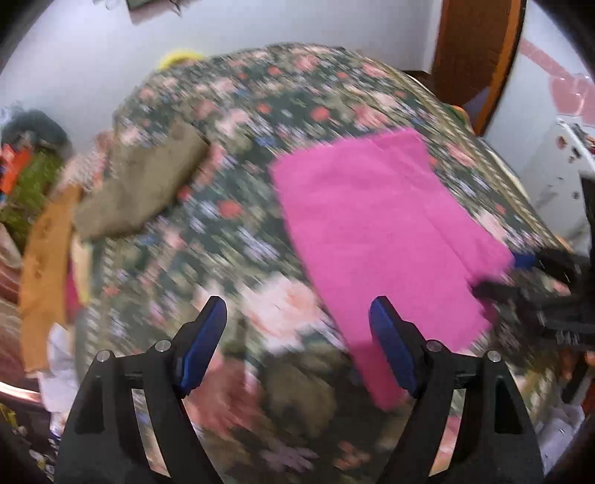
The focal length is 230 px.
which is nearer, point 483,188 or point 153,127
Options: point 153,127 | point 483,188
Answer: point 483,188
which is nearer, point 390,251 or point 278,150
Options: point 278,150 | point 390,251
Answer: point 390,251
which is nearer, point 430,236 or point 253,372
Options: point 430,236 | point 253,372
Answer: point 253,372
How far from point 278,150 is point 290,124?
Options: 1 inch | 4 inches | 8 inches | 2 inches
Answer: 2 inches
